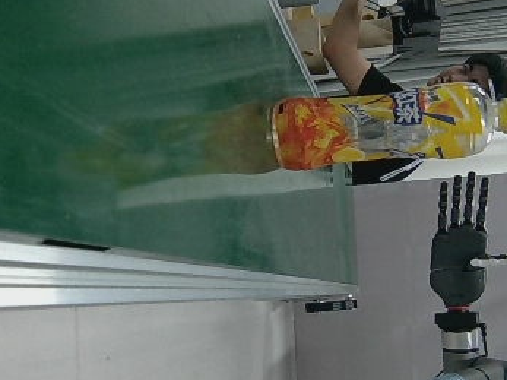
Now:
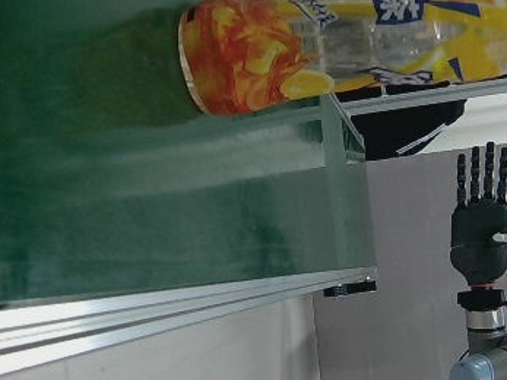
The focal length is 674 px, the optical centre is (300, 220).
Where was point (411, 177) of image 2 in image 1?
[394, 203]
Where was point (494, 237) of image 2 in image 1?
[472, 262]
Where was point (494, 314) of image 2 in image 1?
[469, 336]
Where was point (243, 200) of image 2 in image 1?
[260, 200]
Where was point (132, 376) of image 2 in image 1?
[132, 368]
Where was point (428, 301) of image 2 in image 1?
[406, 323]
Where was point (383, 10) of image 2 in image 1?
moved
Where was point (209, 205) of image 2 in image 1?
[236, 199]
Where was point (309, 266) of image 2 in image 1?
[305, 272]
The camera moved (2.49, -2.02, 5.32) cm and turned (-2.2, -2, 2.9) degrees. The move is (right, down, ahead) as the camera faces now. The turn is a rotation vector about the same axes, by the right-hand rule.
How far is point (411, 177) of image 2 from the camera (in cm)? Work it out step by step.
Match in image 1: (394, 203)
Lens distortion: small
With the camera's turn undone = (394, 203) rotated by (2.2, 2, -2.9) degrees = (417, 172)
Shift in x = 417 - 411 = 6 px, too small to triangulate
Estimated depth: about 167.8 cm
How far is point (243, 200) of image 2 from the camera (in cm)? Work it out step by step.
Match in image 1: (260, 200)
Lens distortion: small
With the camera's turn undone = (260, 200) rotated by (2.2, 2, -2.9) degrees = (282, 176)
Shift in x = 282 - 243 = 39 px
Pixels from centre = 282 - 300 = -18 px
Depth = (focal length * move right - pixels from centre * move ahead) / shift = (674 * 2.49 - (-18) * 5.32) / 39 = (1678.26 - (-95.76)) / 39 = 1774.02 / 39 = 45.5 cm
